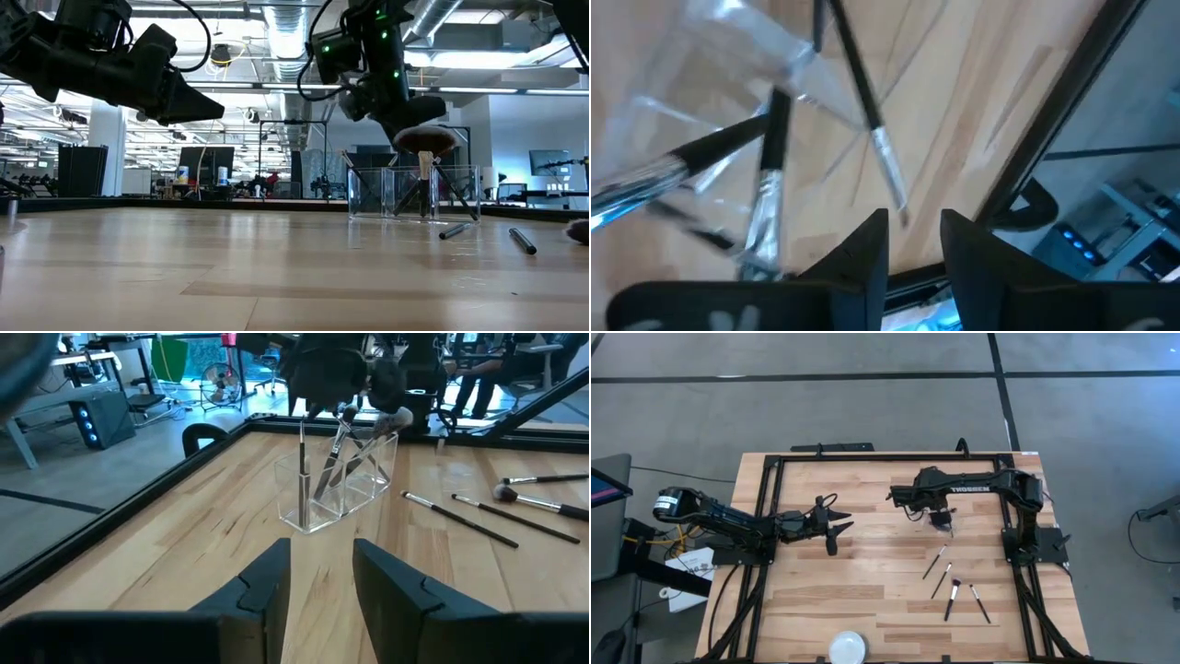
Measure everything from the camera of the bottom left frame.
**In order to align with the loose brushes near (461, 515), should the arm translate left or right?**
right

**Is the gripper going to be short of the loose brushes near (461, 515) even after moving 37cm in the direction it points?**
no

